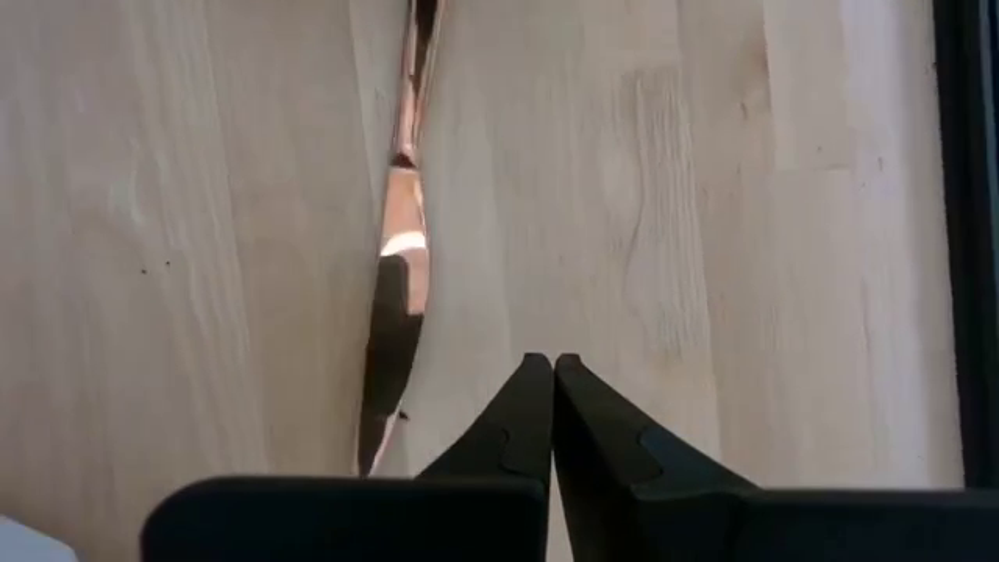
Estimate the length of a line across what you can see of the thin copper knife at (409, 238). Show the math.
Actual size ≈ 1.7 cm
Edge pixels: (382, 235), (427, 240)
Size in pixels = √((427 - 382)² + (240 - 235)²) = 45 px
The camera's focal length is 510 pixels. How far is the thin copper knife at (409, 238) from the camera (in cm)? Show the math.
Distance = focal length · actual size / size in pixels = 510 · 1.7 / 45 = 19.3 cm
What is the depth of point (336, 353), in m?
0.18
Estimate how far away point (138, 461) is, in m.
0.17
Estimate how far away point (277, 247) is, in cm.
17.6
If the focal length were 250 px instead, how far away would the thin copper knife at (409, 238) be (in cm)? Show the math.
Distance = focal length · actual size / size in pixels = 250 · 1.7 / 45 = 9.4 cm
